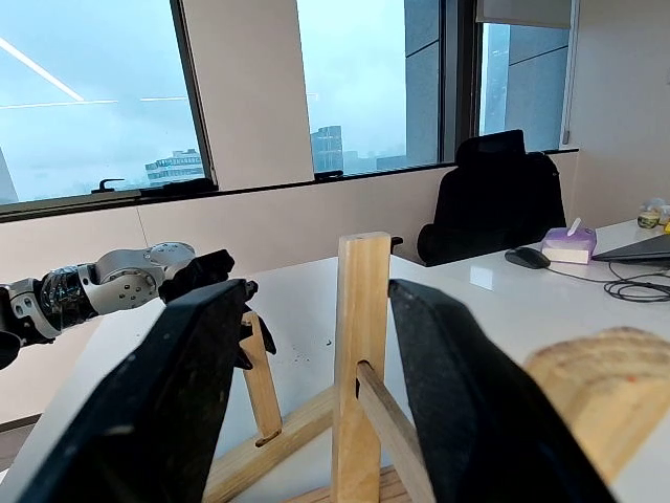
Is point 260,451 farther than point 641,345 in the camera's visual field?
Yes

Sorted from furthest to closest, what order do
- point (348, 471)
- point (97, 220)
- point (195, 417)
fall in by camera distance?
1. point (97, 220)
2. point (348, 471)
3. point (195, 417)

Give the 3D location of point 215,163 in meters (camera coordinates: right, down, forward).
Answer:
(-0.471, -0.446, 1.345)

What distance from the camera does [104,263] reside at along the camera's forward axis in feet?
1.153

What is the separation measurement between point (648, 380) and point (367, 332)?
167 mm

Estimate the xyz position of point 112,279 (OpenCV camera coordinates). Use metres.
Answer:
(-0.227, 0.010, 0.339)

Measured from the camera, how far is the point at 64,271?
1.133ft

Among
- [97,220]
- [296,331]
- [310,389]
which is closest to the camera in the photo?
[310,389]

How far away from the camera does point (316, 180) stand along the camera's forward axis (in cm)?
152.3

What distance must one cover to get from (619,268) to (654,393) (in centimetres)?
81.9

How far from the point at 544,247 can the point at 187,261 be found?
798 mm

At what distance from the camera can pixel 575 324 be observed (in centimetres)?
50.1

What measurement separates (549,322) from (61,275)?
669 millimetres

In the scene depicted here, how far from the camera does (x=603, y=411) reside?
7.2 centimetres

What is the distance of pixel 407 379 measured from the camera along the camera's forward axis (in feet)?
0.307

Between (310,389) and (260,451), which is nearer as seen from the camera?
(260,451)

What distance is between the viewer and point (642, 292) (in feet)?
1.862

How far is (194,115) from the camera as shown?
1.324 m

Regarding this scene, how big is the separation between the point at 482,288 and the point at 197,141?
50.61 inches

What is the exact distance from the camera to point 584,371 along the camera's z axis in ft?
0.248

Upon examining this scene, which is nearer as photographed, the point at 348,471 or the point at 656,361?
the point at 656,361

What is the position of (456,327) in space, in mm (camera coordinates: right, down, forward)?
(30, 13, 73)
